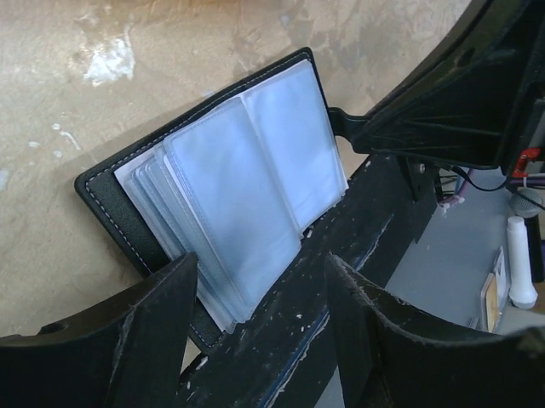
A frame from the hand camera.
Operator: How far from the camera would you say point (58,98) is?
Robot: roughly 12.3 centimetres
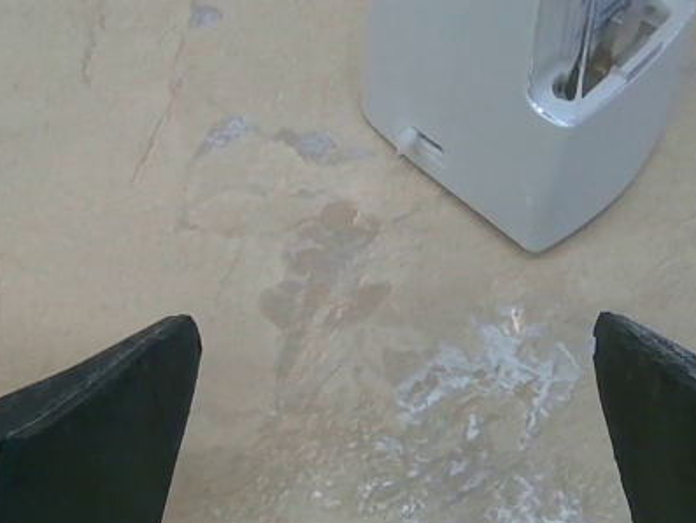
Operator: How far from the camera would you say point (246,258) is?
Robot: roughly 26.8 centimetres
